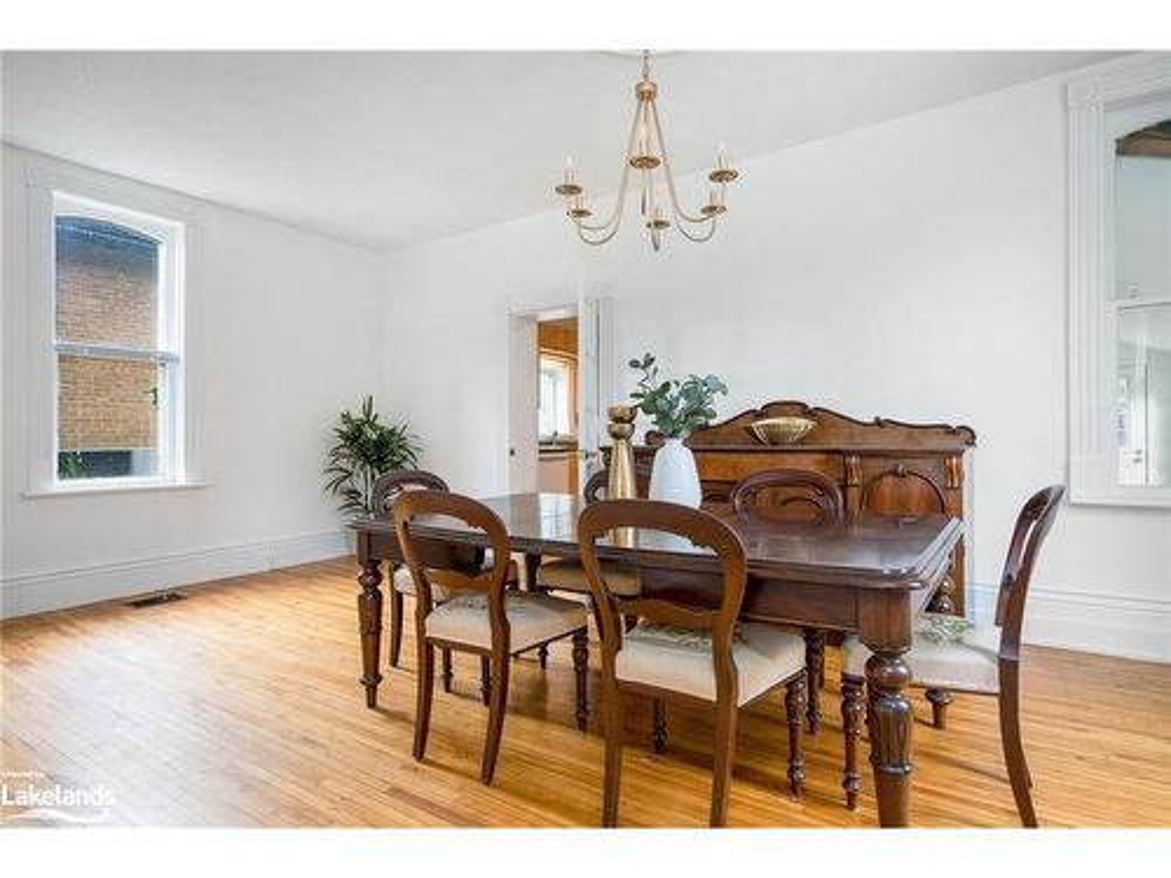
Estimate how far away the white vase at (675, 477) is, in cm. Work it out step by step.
Edges: (676, 437), (676, 504)
Actual size ≈ 23.3 cm
Apparent size = 504 - 437 = 67 px
Focal length ≈ 650 px
Depth = focal length × actual size / apparent size = 650 × 23.3 / 67 = 226.0 cm
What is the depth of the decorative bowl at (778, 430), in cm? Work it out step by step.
Edges: (748, 427), (815, 425)
Actual size ≈ 36.1 cm
Apparent size = √((815 - 748)² + (427 - 425)²) = 67 px
Depth = focal length × actual size / apparent size = 650 × 36.1 / 67 = 350.2 cm
